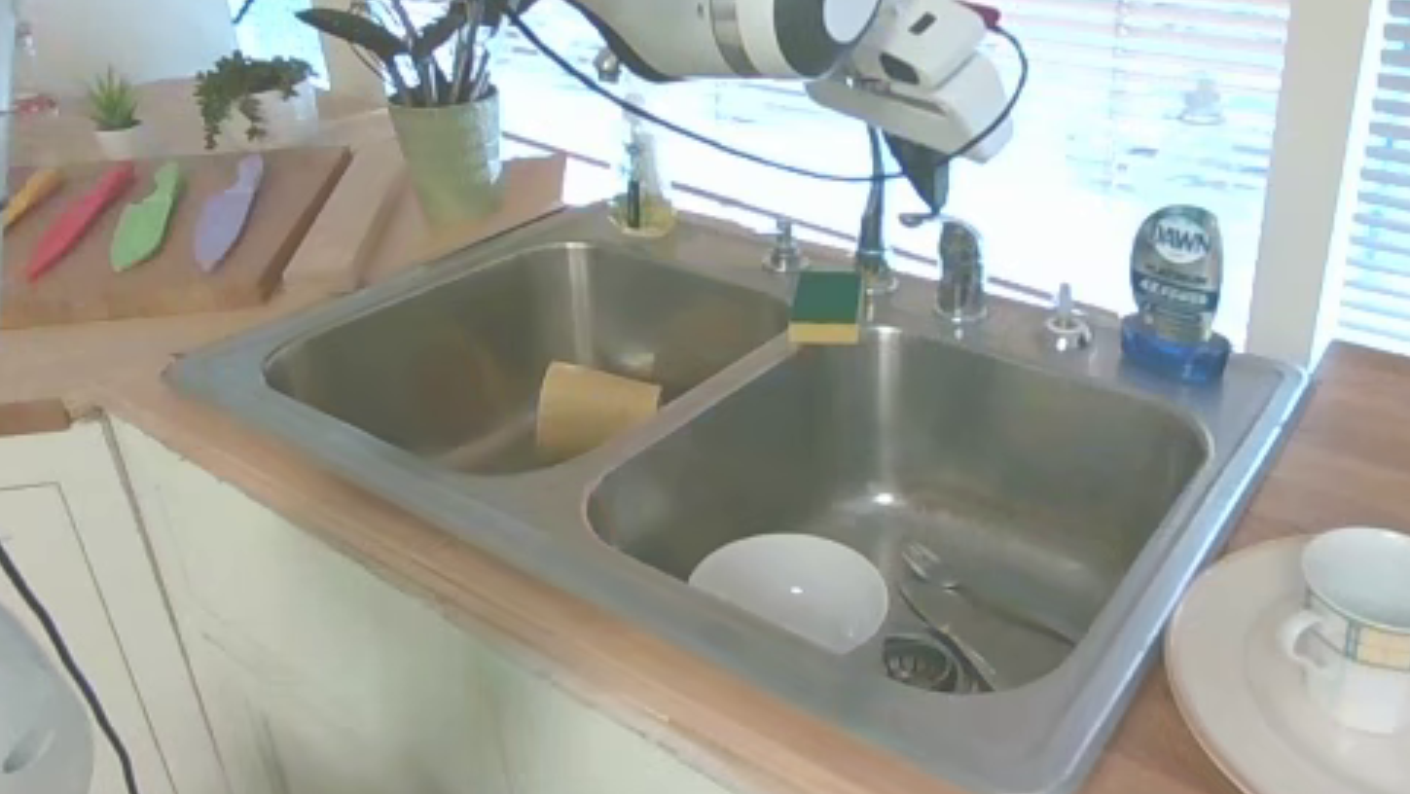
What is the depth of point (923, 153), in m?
0.888
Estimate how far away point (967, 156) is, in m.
0.824
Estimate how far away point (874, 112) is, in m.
0.882
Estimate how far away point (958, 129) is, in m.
0.798
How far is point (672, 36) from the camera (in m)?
0.723
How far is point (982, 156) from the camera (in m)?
0.812
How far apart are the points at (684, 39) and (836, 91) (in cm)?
20.8
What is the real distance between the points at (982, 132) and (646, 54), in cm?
23.8
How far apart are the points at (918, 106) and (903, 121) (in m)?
0.028
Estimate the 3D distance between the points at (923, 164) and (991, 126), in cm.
10.3
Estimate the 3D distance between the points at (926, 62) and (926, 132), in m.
0.085
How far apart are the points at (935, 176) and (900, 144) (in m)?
0.040
